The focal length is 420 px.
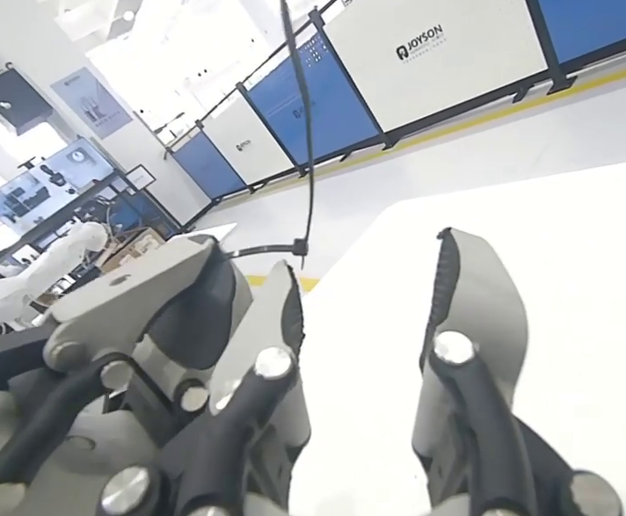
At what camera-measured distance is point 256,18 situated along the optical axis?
559.5 centimetres

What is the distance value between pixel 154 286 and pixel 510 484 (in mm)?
108

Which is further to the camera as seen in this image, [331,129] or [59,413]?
[331,129]

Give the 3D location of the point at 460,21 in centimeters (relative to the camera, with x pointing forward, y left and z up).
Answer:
(214.3, -84.3, 130.5)

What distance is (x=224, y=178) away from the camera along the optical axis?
4750 millimetres

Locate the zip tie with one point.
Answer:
[307,98]

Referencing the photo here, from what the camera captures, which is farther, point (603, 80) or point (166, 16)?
point (166, 16)

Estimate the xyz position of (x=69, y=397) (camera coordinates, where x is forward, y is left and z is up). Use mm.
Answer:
(112, 62, -37)

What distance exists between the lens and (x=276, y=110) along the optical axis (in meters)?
3.572

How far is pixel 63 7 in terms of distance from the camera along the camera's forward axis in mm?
5254

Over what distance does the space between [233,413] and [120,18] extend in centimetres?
687.6

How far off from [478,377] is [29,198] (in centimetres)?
477.5

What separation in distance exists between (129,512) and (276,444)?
0.026m

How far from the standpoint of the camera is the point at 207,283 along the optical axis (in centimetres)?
13.8

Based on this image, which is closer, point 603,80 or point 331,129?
point 603,80

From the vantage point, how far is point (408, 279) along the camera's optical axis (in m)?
0.489

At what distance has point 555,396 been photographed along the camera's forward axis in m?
0.255

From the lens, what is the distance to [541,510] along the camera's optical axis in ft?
0.201
